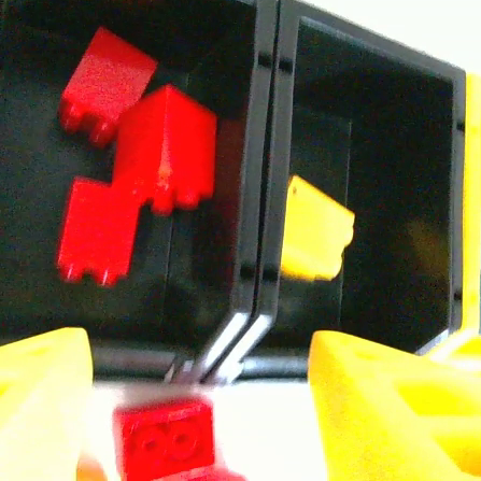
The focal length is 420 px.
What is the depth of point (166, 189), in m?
0.179
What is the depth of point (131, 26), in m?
0.204
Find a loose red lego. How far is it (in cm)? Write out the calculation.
Location: (166, 438)
Endpoints: (116, 444), (213, 433)
Size in the image = sqrt((213 - 116)^2 + (444 - 433)^2) = 98 px
Real size: about 4.9 cm
Depth = focal length * real size / size in the image = 420 * 4.9 / 98 = 21.0 cm
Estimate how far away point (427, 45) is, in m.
0.334
